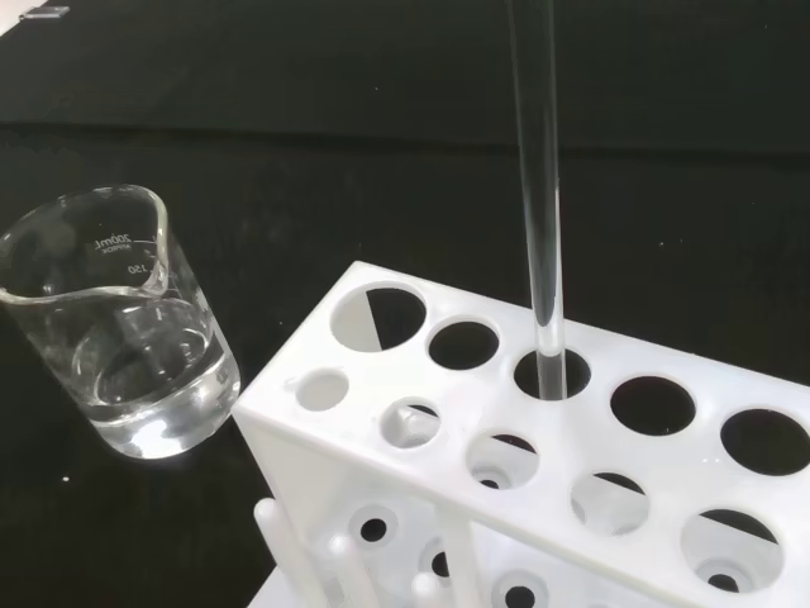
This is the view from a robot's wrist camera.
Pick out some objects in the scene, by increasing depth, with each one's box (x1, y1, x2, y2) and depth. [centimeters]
- white plastic test tube rack: [234, 263, 810, 608]; 21.8 cm
- glass beaker: [0, 185, 240, 459]; 33.7 cm

